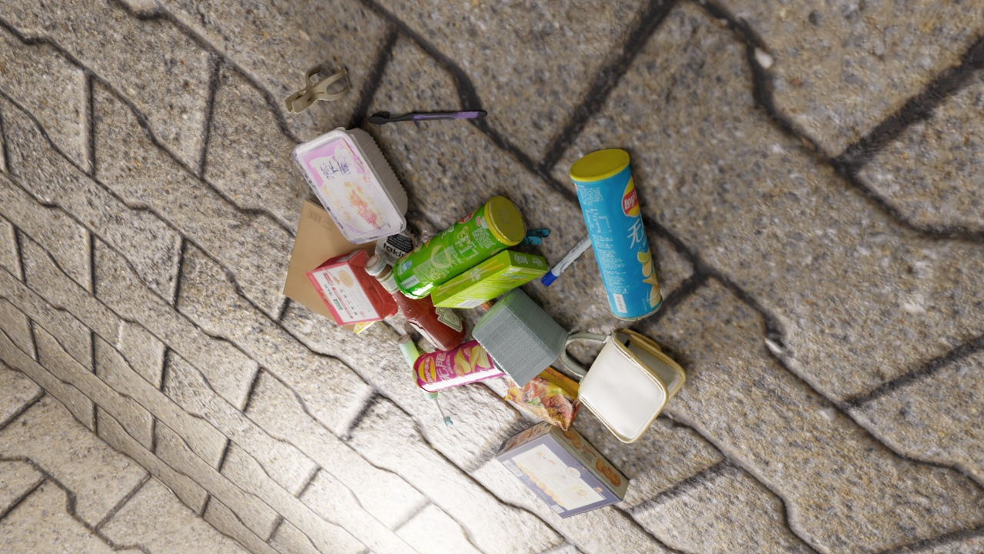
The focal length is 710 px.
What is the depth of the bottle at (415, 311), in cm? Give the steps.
Edges: (366, 263), (461, 343)
Actual span across the line of sight ≈ 19.6 cm
Span in the image = √((461 - 366)² + (343 - 263)²) = 124 px
Distance = focal length · actual span / span in the image = 710 · 19.6 / 124 = 112.2 cm
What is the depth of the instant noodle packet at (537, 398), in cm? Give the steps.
Edges: (508, 380), (577, 411)
Actual span across the line of sight ≈ 12.4 cm
Span in the image = √((577 - 508)² + (411 - 380)²) = 76 px
Distance = focal length · actual span / span in the image = 710 · 12.4 / 76 = 115.8 cm
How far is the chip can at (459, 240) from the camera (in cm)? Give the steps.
Edges: (400, 290), (519, 210)
Actual span across the line of sight ≈ 20.5 cm
Span in the image = √((519 - 400)² + (290 - 210)²) = 143 px
Distance = focal length · actual span / span in the image = 710 · 20.5 / 143 = 101.8 cm
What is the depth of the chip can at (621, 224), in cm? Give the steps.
Edges: (597, 150), (636, 319)
Actual span across the line of sight ≈ 21.4 cm
Span in the image = √((636 - 597)² + (319 - 150)²) = 173 px
Distance = focal length · actual span / span in the image = 710 · 21.4 / 173 = 87.8 cm
